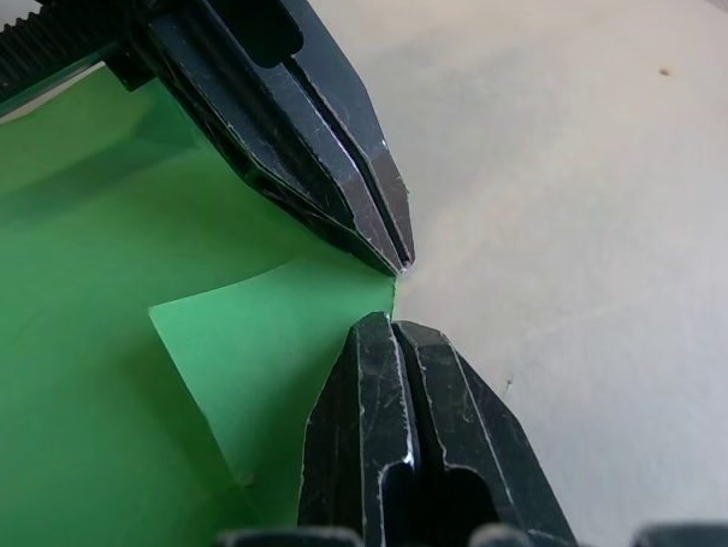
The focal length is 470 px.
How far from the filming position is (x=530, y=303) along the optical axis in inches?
4.52

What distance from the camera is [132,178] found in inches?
4.67

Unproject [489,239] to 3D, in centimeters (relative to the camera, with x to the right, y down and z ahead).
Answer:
(3.1, -0.9, 11.9)

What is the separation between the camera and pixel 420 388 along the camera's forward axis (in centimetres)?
7.1

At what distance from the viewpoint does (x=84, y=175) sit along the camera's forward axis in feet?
0.389

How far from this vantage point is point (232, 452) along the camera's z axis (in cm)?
8.6

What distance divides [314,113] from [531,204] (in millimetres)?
64

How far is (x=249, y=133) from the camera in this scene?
0.093m

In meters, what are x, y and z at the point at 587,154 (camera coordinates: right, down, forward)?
(0.065, -0.035, 0.138)

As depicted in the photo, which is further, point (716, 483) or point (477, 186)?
point (477, 186)

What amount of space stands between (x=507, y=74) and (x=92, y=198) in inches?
5.06

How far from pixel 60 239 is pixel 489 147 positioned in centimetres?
11.4

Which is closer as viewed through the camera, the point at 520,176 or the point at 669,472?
the point at 669,472

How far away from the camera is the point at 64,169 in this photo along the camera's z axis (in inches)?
4.67

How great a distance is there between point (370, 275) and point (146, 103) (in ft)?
0.260

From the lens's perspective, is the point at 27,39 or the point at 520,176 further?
the point at 520,176

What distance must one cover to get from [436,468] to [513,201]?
84mm

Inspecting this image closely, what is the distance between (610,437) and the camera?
0.095 m

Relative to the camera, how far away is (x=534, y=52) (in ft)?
0.524

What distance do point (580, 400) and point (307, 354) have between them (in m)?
0.060

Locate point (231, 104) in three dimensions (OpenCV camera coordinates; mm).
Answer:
(-26, -34, 94)
